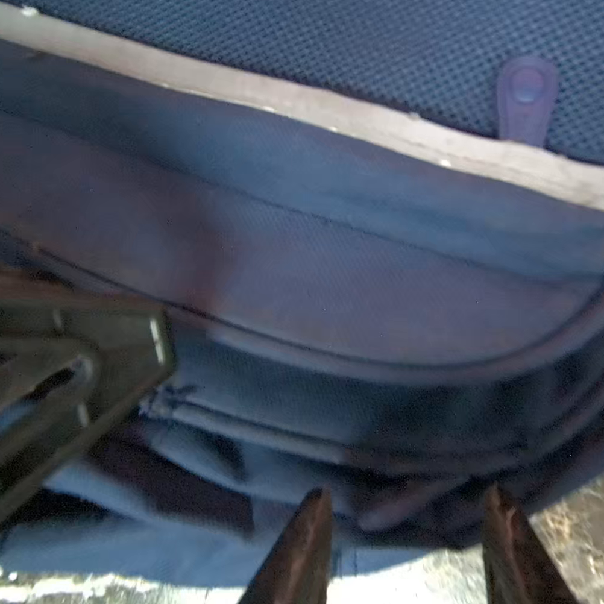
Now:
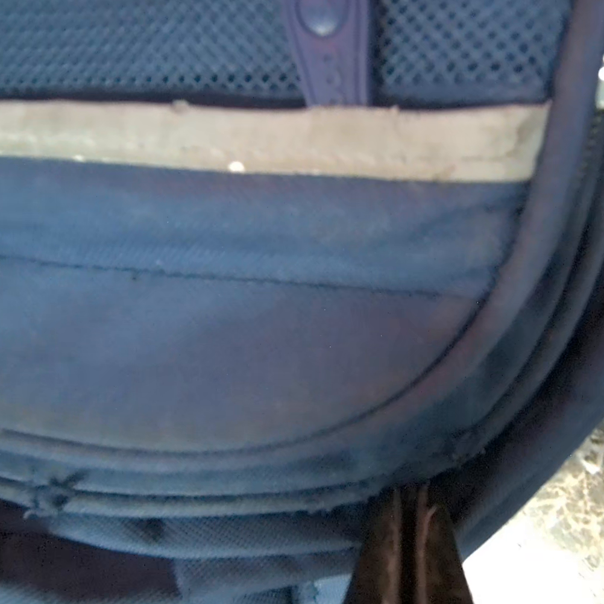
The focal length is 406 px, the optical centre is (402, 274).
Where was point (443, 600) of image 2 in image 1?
on the gripper
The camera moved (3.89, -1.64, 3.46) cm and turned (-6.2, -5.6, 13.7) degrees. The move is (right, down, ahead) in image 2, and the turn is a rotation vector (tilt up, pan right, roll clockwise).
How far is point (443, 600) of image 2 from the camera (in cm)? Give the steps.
Same point in image 1: it moves with the camera, so can't triangulate
Depth by eye ≈ 6.1 cm
